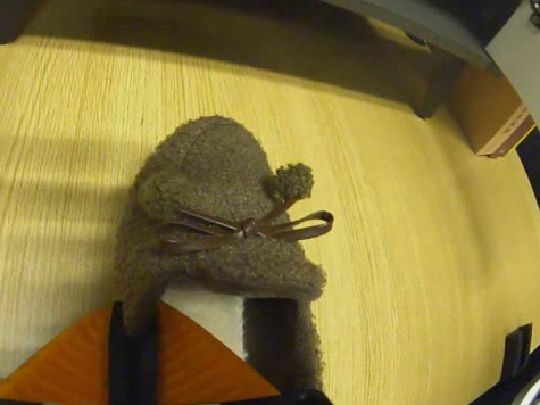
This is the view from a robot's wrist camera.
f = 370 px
Prompt: what's the gap in depth from pixel column 174, row 271 to pixel column 264, row 81
Report lengths in centimetres.
Response: Roughly 18.4 cm.

Prompt: what's the gap in depth from pixel column 163, row 373 to pixel column 304, row 35
Report lengths in centimetres.
Response: Roughly 29.8 cm.

Prompt: what's the gap in depth from pixel column 180, row 395 to pixel column 127, row 175
Report lengths in centimetres.
Response: Roughly 13.5 cm.

Prompt: Find the distance between pixel column 304, row 35 and pixel column 430, row 204. Report lengths in centimetres.
Response: Roughly 25.9 cm.

